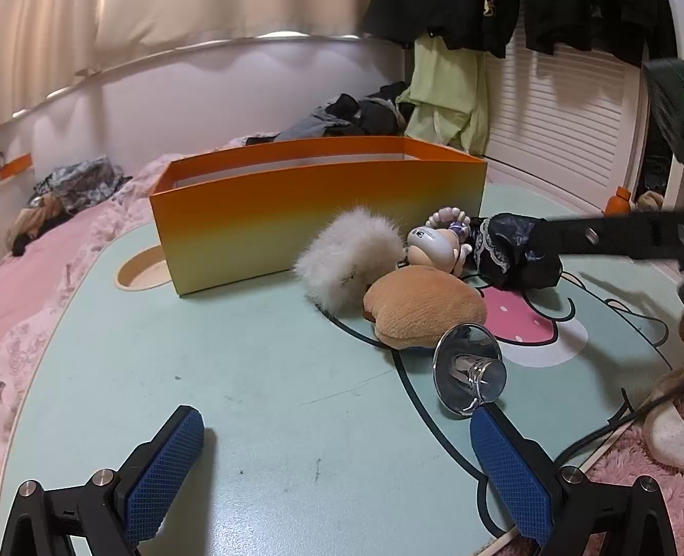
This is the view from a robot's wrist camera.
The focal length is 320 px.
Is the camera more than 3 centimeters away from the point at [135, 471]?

yep

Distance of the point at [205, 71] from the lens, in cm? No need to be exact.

The depth is 105 centimeters.

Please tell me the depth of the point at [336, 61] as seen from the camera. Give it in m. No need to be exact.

1.21 meters from the camera.

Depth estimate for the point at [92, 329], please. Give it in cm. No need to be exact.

Its depth is about 15 centimeters.

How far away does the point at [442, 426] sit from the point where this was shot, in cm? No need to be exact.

Its depth is about 11 centimeters.

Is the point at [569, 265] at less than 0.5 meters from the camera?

yep

